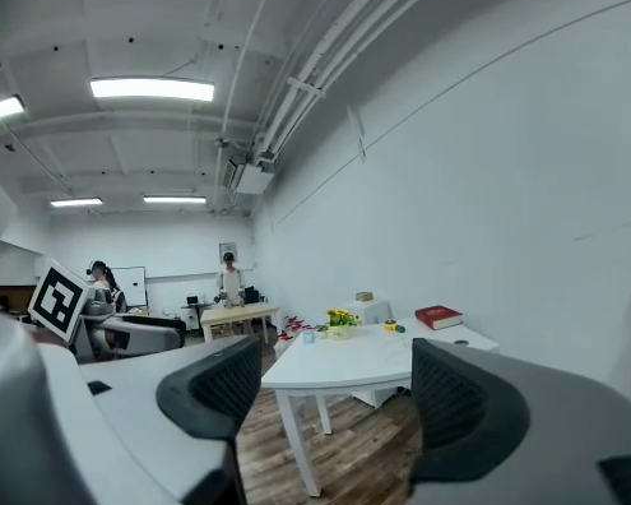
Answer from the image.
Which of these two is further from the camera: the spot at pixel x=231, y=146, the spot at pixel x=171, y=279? the spot at pixel x=171, y=279
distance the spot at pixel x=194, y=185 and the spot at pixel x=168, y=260 2.04 metres
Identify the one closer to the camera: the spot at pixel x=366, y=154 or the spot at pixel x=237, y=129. the spot at pixel x=366, y=154
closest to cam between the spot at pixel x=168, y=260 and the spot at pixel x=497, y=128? the spot at pixel x=497, y=128
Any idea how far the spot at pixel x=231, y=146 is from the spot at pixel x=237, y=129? 0.29 metres
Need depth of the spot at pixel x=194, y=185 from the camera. 3.95 metres
